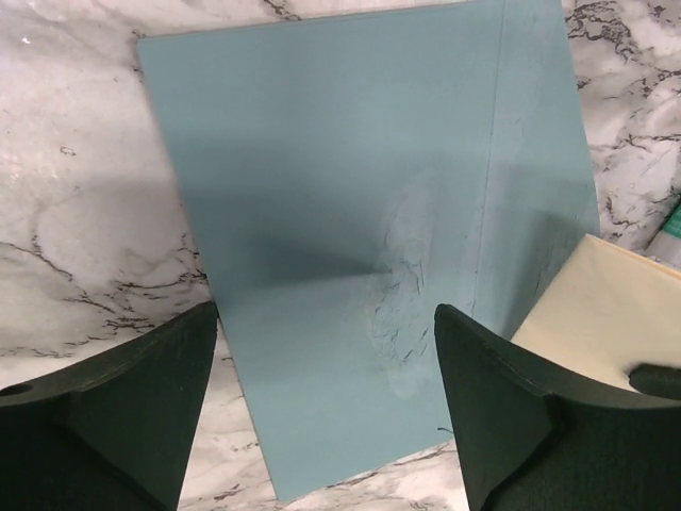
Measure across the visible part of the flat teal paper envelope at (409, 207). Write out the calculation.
True size ≈ 16.0 cm
Edges: (208, 272), (589, 150)
Size in pixels = sqrt((589 - 208)^2 + (272 - 150)^2) = 400 px
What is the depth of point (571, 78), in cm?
15.3
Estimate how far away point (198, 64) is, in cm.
11.4
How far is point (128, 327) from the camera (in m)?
0.14
